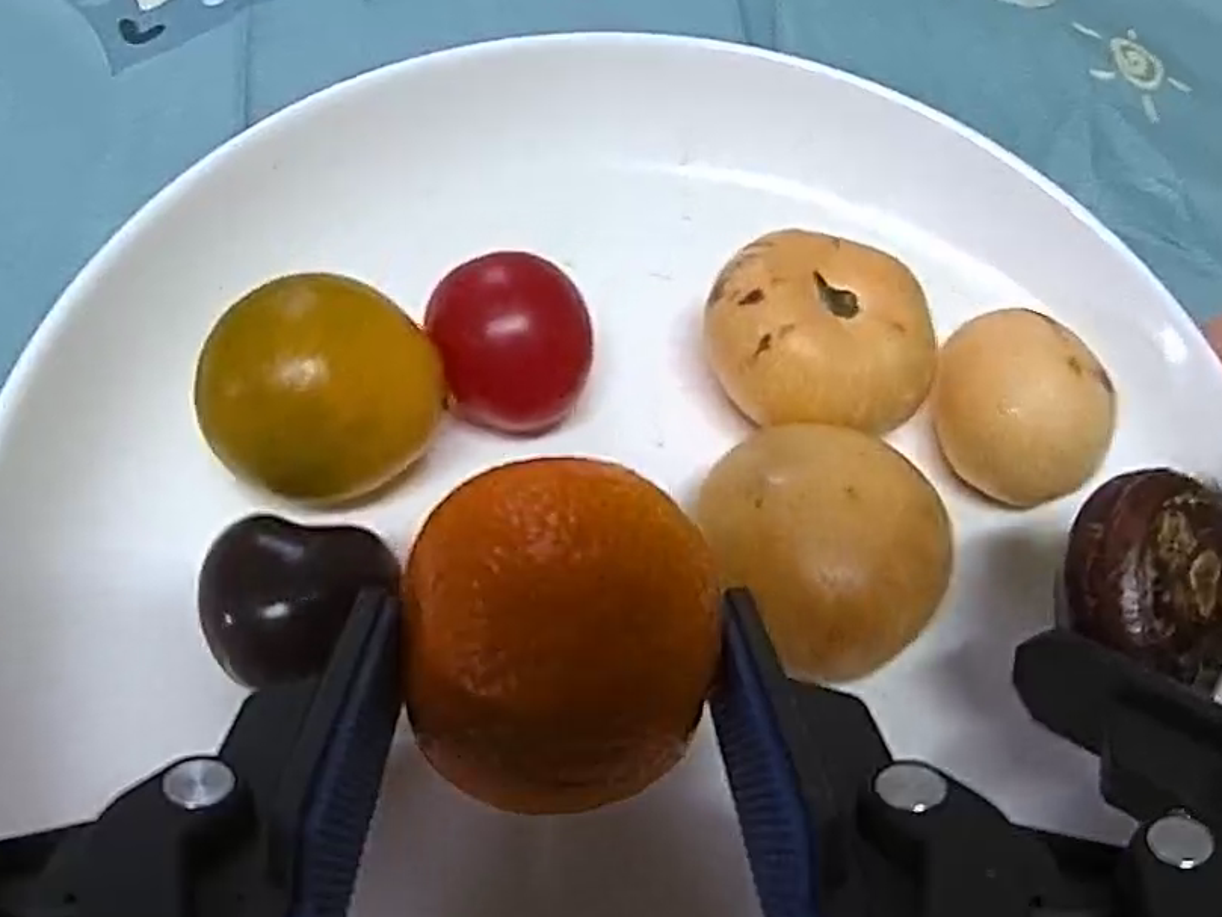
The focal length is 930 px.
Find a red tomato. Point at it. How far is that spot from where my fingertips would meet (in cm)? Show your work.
Where the fingertips would meet: pixel (547, 614), depth ≈ 13.1 cm
Red tomato: pixel (508, 337), depth ≈ 15.9 cm
Ahead = object depth − fingertip depth = 15.9 − 13.1 = 2.8 cm
Right of the fingertips ≈ -0.7 cm
Down from the fingertips ≈ -4.1 cm
Total distance = √(ahead² + right² + down²) = √(2.8² + (-0.7)² + (-4.1)²) = 5.0 cm
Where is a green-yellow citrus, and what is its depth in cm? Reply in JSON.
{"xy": [316, 405], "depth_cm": 14.1}
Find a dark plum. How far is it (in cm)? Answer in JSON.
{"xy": [278, 600], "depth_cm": 13.0}
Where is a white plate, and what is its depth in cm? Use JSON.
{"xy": [624, 123], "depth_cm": 20.0}
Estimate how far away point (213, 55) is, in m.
0.235
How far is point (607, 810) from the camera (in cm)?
14.0
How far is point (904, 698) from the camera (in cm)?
15.4
